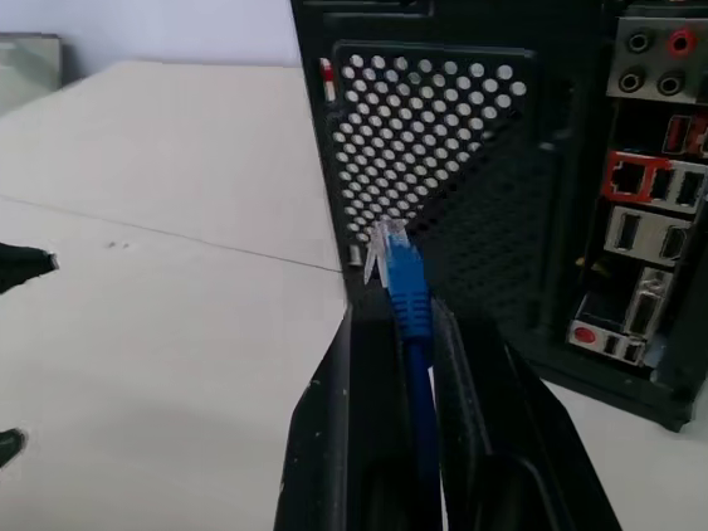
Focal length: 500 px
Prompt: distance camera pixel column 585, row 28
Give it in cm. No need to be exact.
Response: 16

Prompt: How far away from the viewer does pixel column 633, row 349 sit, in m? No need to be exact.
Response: 0.22

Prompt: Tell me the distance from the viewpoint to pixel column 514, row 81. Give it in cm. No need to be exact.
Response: 18

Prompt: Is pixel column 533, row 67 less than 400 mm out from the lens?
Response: yes

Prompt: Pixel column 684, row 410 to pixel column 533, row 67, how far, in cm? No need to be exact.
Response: 17

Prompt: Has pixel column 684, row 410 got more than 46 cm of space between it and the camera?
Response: no

